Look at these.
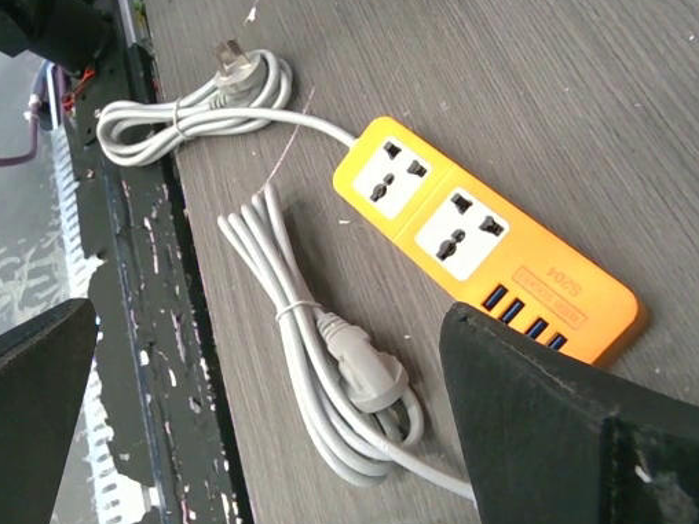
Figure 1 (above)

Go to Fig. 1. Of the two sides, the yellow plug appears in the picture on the right.
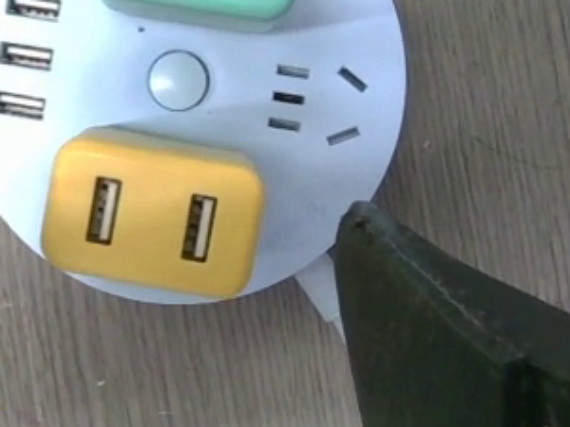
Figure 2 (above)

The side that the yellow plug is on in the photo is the left.
